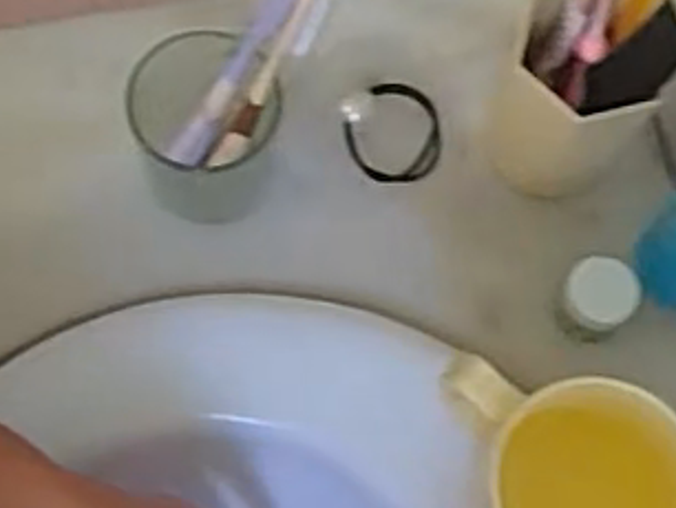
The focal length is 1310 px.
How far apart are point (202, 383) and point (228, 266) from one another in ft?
0.201

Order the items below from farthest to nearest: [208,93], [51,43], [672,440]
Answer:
[51,43], [208,93], [672,440]

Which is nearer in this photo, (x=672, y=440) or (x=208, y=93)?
(x=672, y=440)

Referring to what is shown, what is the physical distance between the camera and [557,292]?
25.85 inches

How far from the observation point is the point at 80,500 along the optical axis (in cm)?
54.7

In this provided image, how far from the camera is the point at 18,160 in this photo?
0.671 meters

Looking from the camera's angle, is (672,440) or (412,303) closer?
(672,440)

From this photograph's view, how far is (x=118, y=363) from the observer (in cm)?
65.5

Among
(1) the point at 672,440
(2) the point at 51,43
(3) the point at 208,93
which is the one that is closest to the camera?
(1) the point at 672,440

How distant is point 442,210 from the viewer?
68.6 cm

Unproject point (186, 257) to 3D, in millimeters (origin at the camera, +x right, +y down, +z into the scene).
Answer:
(-77, 2, 670)

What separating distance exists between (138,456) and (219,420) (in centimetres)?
4.6

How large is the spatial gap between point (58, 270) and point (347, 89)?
0.178 meters

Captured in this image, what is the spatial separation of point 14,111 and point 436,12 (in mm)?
236

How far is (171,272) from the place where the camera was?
0.668 metres

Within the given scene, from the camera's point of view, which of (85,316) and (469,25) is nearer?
(85,316)

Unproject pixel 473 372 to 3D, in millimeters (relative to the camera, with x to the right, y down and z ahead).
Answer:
(56, 49, 548)

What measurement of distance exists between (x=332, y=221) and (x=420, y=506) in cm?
15.0

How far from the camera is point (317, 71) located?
0.691 metres

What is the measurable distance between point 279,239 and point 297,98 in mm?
76

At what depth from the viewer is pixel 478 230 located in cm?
68.3

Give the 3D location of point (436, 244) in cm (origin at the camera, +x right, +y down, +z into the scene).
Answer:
(5.1, -0.5, 68.0)

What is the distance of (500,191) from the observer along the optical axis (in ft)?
2.272
